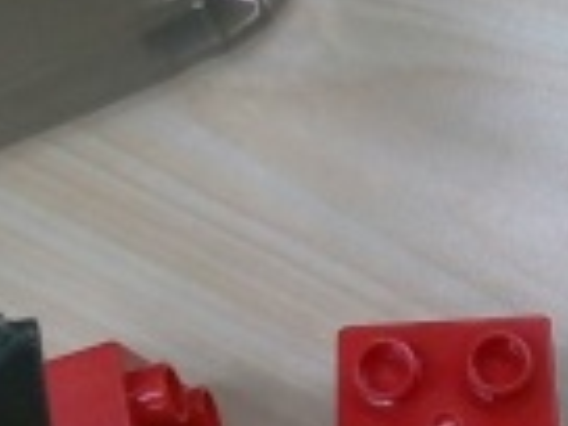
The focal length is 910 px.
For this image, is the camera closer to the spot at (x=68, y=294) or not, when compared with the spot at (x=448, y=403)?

No

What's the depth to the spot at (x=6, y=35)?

19.5 centimeters

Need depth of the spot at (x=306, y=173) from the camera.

16.9 centimeters

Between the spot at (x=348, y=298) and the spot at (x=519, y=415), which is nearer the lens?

The spot at (x=519, y=415)

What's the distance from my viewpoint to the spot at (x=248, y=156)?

17.3 centimeters

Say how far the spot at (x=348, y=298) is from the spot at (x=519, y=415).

4.2 centimeters

